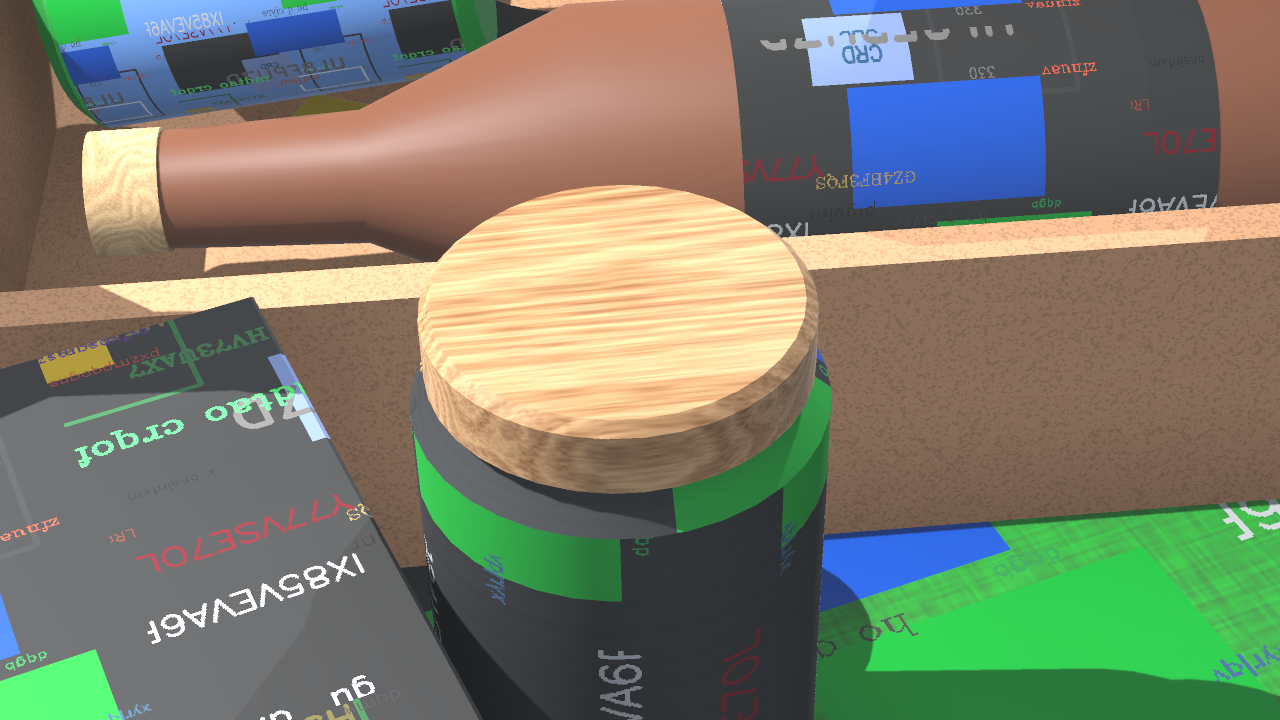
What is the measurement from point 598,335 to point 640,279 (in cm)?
1.5

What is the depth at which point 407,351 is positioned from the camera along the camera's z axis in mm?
433

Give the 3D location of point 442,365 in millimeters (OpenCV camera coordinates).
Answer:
(-30, 1, 328)

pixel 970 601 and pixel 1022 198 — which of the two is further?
pixel 1022 198

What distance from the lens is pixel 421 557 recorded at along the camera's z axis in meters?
0.47

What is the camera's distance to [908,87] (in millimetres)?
486

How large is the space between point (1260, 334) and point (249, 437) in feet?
0.70

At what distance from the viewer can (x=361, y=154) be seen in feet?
1.64

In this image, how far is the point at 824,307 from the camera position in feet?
1.43

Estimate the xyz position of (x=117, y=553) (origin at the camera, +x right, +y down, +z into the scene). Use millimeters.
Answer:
(-86, 32, 352)

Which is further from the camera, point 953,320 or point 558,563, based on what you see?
point 953,320

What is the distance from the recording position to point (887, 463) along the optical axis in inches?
18.34

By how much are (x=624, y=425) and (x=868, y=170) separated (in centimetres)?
18.6

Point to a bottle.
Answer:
[744,125]

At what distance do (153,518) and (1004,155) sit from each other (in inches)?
8.72

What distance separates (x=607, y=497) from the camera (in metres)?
0.33

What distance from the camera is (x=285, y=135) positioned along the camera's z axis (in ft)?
1.65

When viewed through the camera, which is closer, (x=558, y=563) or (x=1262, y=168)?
(x=558, y=563)
